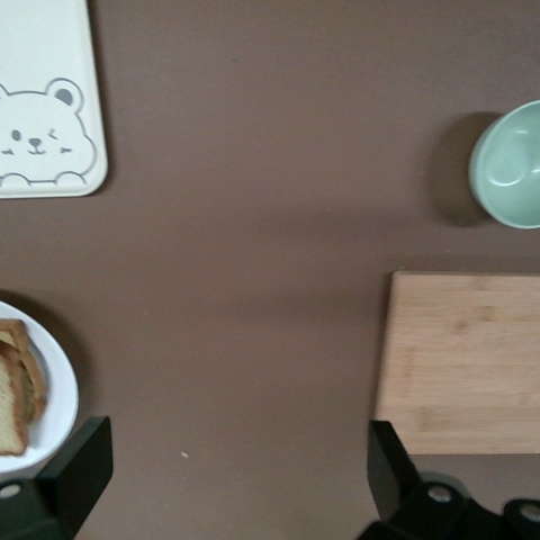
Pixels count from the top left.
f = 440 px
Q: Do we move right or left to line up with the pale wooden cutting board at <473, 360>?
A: right
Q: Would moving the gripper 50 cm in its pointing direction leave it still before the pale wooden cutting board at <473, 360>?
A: no
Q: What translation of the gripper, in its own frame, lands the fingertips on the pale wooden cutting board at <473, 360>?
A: 25.1 cm right, then 8.5 cm down, then 33.9 cm forward
